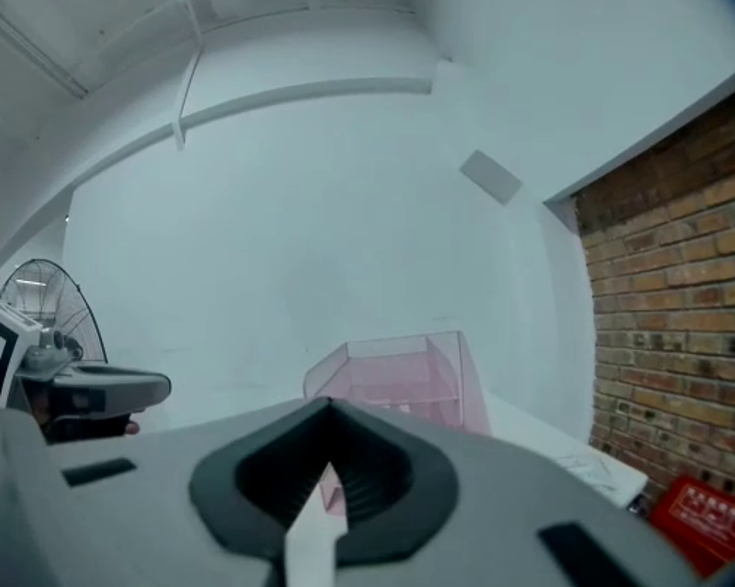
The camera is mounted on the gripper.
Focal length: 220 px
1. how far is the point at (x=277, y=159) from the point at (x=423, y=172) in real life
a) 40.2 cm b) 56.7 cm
b
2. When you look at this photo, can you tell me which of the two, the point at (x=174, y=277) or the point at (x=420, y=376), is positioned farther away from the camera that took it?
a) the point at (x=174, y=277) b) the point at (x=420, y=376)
a
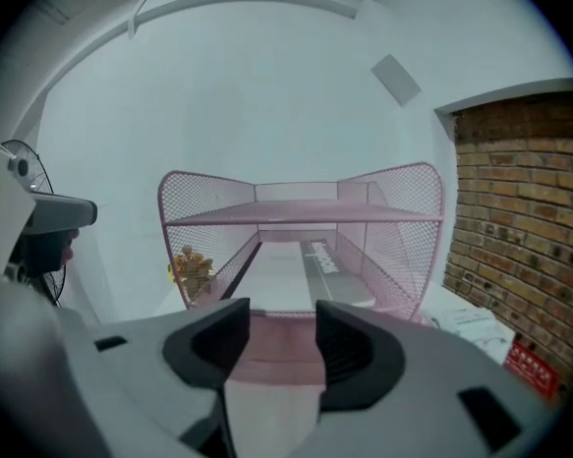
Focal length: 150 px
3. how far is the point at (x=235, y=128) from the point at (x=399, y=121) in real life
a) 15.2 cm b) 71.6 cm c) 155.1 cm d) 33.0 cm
b
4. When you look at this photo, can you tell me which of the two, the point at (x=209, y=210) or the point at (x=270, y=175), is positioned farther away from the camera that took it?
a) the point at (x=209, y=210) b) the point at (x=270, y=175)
b
